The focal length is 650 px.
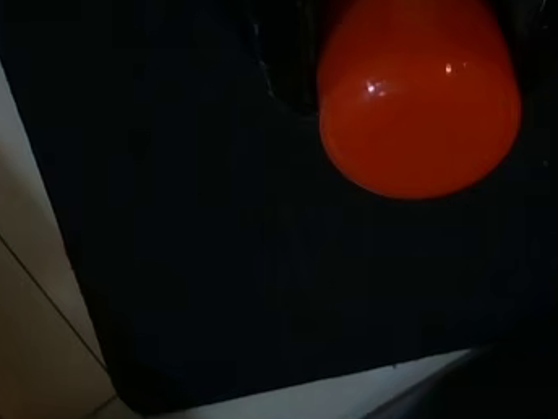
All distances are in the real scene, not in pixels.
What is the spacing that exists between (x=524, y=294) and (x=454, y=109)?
0.61 metres

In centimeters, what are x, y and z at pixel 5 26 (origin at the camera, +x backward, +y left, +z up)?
(-75.2, 30.7, 20.7)

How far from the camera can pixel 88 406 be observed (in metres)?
0.84

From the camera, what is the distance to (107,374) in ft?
2.69

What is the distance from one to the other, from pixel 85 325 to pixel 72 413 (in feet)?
0.41

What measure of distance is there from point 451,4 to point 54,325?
0.83m

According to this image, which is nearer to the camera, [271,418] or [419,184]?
[419,184]

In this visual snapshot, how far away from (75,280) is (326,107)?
0.77 metres

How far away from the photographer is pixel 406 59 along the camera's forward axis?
0.07 metres

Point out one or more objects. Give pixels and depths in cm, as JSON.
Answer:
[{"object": "orange bottle", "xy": [417, 82], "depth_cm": 6.8}]

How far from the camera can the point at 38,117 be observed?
764 millimetres

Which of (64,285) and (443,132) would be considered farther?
(64,285)

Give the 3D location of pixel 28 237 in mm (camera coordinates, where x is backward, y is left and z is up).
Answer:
(-807, 299, -33)

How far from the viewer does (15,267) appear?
823mm

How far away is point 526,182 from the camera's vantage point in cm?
60.7

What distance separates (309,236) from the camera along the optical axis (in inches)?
27.15

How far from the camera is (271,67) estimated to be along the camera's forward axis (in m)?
0.08
